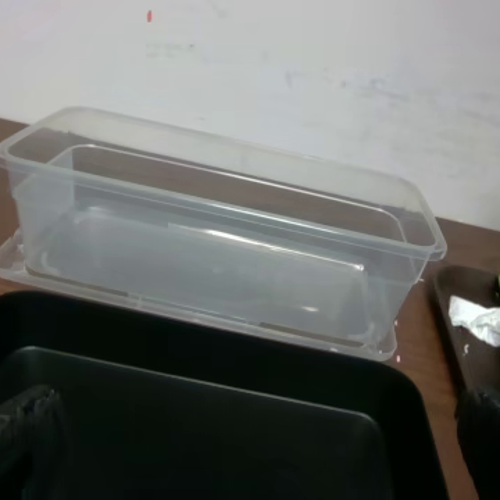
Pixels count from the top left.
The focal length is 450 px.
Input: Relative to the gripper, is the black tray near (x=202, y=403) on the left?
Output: yes
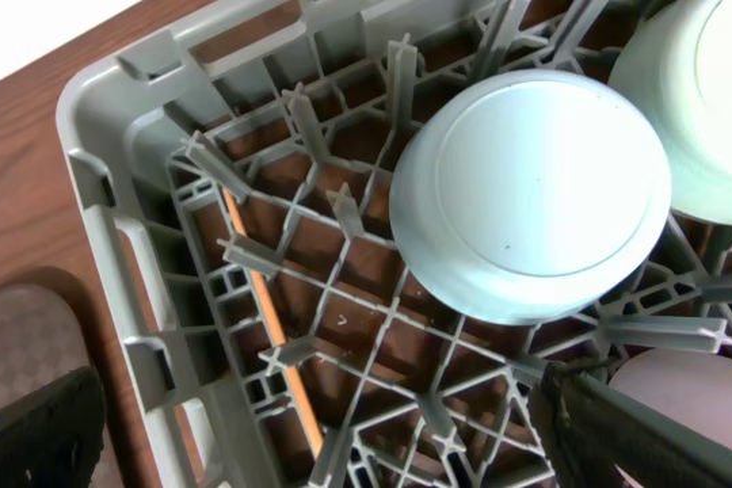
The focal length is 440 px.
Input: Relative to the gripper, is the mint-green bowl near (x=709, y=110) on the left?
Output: no
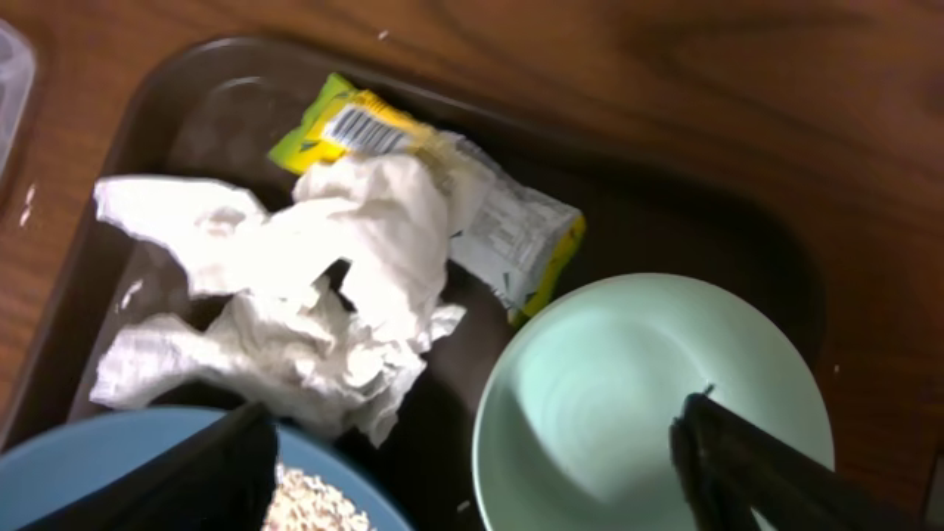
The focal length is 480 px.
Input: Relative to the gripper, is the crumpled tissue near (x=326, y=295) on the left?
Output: yes
